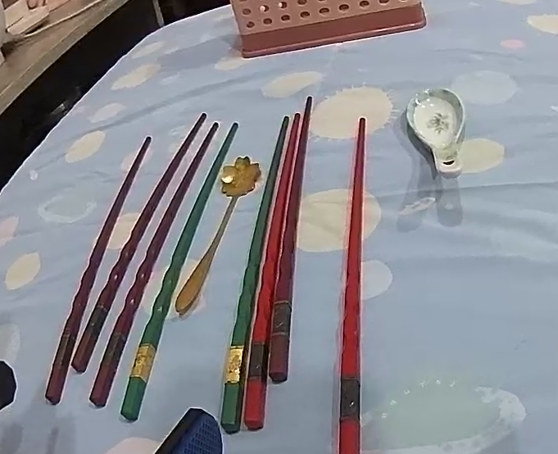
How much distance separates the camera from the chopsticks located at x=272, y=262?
262mm

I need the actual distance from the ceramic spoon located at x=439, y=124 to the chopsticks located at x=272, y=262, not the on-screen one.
144mm

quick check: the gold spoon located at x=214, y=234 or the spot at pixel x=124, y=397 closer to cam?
The spot at pixel x=124, y=397

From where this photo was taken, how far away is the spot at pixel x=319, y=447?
184mm

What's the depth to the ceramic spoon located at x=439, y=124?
312mm

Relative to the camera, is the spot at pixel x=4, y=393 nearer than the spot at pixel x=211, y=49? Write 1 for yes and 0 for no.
1

